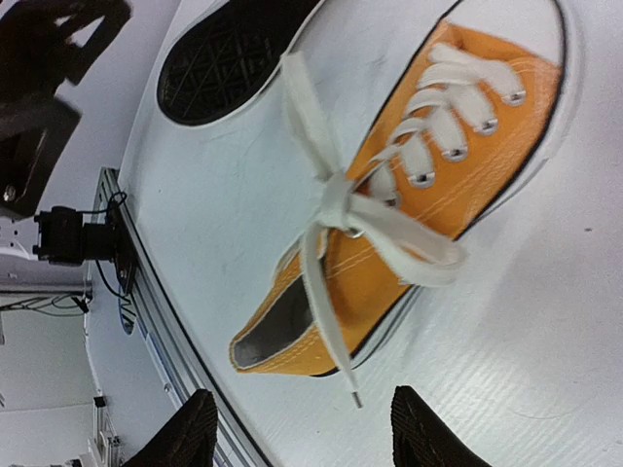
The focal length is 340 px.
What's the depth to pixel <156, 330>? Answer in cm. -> Around 40 cm.
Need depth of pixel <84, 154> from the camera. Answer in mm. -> Around 562 mm.
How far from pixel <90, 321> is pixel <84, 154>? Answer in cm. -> Around 45 cm.
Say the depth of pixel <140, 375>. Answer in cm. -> Around 46 cm.
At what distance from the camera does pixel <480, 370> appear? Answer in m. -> Around 0.15 m.
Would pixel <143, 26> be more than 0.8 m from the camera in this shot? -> No.
